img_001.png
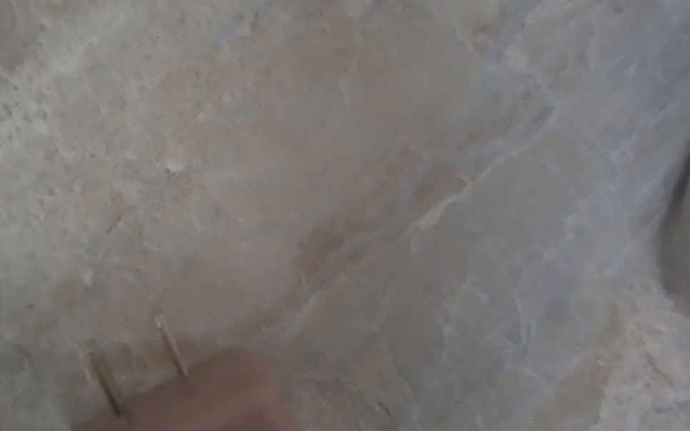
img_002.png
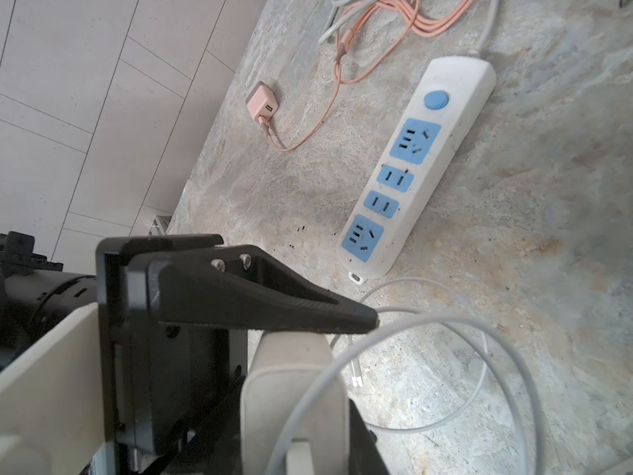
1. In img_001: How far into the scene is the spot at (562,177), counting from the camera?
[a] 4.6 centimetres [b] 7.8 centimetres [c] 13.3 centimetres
[c] 13.3 centimetres
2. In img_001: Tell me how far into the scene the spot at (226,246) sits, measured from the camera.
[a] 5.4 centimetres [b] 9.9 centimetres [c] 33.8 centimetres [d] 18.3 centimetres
[b] 9.9 centimetres
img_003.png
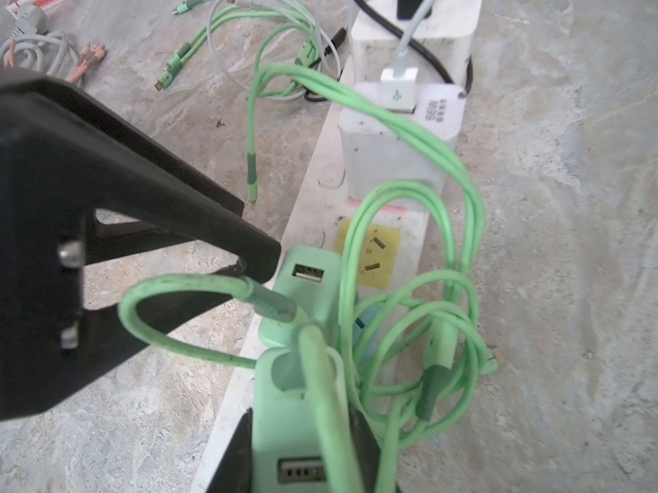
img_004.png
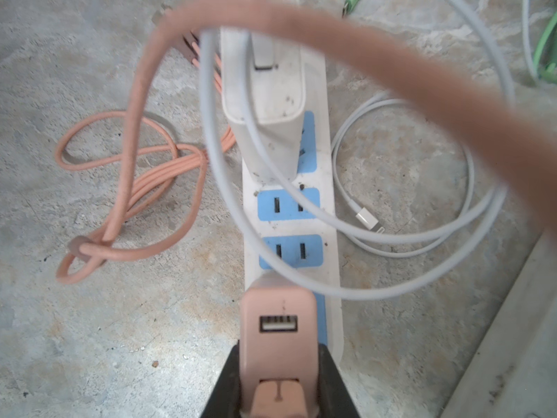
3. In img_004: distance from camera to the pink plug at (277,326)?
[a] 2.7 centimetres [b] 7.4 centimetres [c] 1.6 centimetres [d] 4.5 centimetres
[b] 7.4 centimetres
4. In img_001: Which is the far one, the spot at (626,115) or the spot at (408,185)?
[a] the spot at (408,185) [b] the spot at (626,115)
[b] the spot at (626,115)
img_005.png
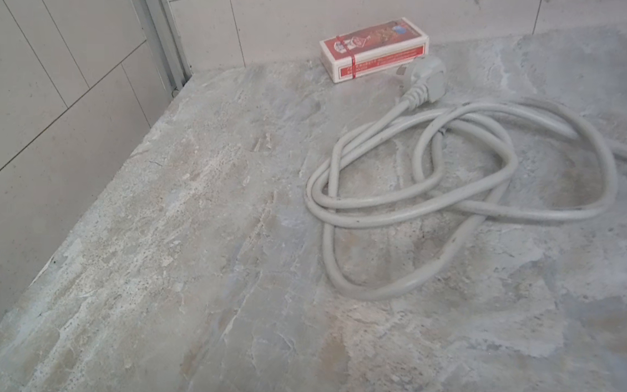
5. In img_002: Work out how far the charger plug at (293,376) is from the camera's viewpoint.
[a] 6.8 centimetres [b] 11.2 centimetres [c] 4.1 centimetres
[a] 6.8 centimetres
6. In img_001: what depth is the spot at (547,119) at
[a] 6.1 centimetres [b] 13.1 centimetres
[b] 13.1 centimetres
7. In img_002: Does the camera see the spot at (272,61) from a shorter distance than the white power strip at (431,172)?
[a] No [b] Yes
[a] No
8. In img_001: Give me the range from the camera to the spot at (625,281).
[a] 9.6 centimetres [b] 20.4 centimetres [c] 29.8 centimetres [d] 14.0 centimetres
[d] 14.0 centimetres
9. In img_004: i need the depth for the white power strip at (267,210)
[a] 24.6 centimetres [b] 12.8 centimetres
[b] 12.8 centimetres
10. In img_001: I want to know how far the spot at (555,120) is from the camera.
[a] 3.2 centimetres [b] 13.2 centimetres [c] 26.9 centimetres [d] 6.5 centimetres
[b] 13.2 centimetres
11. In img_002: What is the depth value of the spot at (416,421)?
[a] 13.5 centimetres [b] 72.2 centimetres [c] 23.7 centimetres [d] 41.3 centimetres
[c] 23.7 centimetres
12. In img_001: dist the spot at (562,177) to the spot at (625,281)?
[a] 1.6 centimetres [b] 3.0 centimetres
[b] 3.0 centimetres
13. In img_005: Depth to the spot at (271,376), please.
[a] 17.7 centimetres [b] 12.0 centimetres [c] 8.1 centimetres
[a] 17.7 centimetres
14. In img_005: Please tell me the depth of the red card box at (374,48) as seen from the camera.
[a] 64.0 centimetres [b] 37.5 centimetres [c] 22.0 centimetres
[b] 37.5 centimetres
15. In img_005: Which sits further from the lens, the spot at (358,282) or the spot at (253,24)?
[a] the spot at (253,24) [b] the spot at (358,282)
[a] the spot at (253,24)
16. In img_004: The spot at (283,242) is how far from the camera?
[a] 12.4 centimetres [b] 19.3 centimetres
[a] 12.4 centimetres
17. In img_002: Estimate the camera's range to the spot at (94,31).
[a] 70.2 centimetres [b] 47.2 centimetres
[b] 47.2 centimetres
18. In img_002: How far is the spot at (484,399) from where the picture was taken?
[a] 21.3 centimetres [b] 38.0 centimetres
[a] 21.3 centimetres
